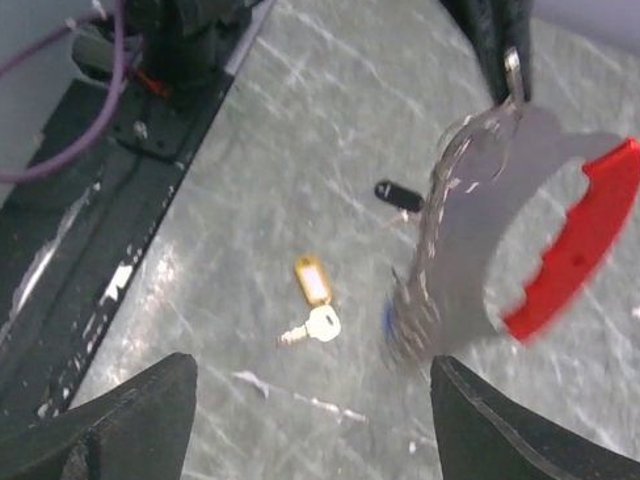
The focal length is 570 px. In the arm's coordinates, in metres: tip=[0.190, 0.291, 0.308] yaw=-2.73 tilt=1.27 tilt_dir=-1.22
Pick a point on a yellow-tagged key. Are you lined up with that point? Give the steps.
Yellow-tagged key: at (307, 268)
Where the gripper would land if lowered straight down: (253, 475)
Offset right in the image ≈ 0.037 m
Offset up in the image ≈ 0.169 m
Image right, in the arm's axes = (cos(yaw), sin(yaw)) = (cos(-2.73), sin(-2.73)) = (-0.916, -0.400)
Image up, in the arm's axes = (-sin(yaw), cos(yaw)) = (0.400, -0.916)
Move = offset right × image right + offset up × image up = 0.037 × (-0.916, -0.400) + 0.169 × (0.400, -0.916) = (0.034, -0.170) m
Target = tip + move = (0.190, 0.291) + (0.034, -0.170) = (0.224, 0.121) m
Distance to move = √(0.034² + (-0.170)²) = 0.173 m
Lined up (within 0.02 m)? 0.173 ≥ 0.02, so no
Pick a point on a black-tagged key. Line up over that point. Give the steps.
Black-tagged key: at (404, 198)
Where the gripper would land if lowered straight down: (253, 475)
Offset right in the image ≈ 0.127 m
Offset up in the image ≈ 0.248 m
Image right, in the arm's axes = (cos(yaw), sin(yaw)) = (cos(-2.73), sin(-2.73)) = (-0.916, -0.400)
Image up, in the arm's axes = (-sin(yaw), cos(yaw)) = (0.400, -0.916)
Move = offset right × image right + offset up × image up = 0.127 × (-0.916, -0.400) + 0.248 × (0.400, -0.916) = (-0.017, -0.278) m
Target = tip + move = (0.190, 0.291) + (-0.017, -0.278) = (0.173, 0.013) m
Distance to move = √((-0.017)² + (-0.278)²) = 0.279 m
Lined up to begin with (within 0.02 m)? 0.279 ≥ 0.02, so no
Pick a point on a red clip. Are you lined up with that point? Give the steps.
Red clip: at (597, 215)
Where the gripper would land if lowered straight down: (253, 475)
Offset right in the image ≈ 0.118 m
Offset up in the image ≈ 0.076 m
Image right, in the arm's axes = (cos(yaw), sin(yaw)) = (cos(-2.73), sin(-2.73)) = (-0.916, -0.400)
Image up, in the arm's axes = (-sin(yaw), cos(yaw)) = (0.400, -0.916)
Move = offset right × image right + offset up × image up = 0.118 × (-0.916, -0.400) + 0.076 × (0.400, -0.916) = (-0.078, -0.117) m
Target = tip + move = (0.190, 0.291) + (-0.078, -0.117) = (0.112, 0.174) m
Distance to move = √((-0.078)² + (-0.117)²) = 0.141 m
Lined up (within 0.02 m)? 0.141 ≥ 0.02, so no
